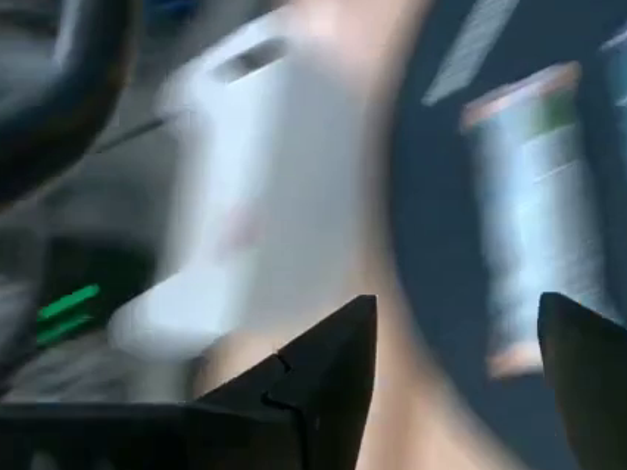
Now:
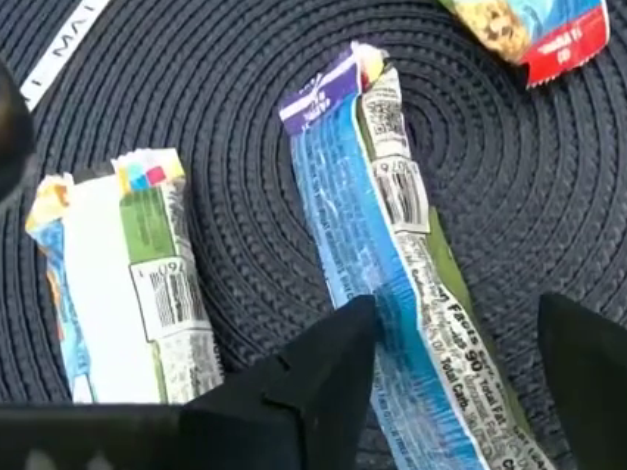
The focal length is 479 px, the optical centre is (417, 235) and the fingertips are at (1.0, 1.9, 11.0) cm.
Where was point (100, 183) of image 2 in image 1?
[522, 94]
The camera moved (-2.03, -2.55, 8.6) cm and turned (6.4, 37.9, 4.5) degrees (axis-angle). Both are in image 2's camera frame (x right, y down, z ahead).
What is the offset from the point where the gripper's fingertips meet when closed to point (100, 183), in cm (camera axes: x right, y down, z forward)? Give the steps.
Same point in image 1: (522, 94)
Lens distortion: too large to triangulate
Depth ≈ 12.9 cm
Right of the camera = (x − centre x) × depth ÷ focal length = (100 − 417) × 12.9 ÷ 479 = -8.5 cm
Down from the camera = (y − centre y) × depth ÷ focal length = (183 − 235) × 12.9 ÷ 479 = -1.4 cm
Offset = (right, down, depth) − fingertips = (-8.5, -1.4, 12.9) − (1.0, 1.9, 11.0) = (-9.5, -3.3, 1.9) cm
Is that point where the fingertips would close? no
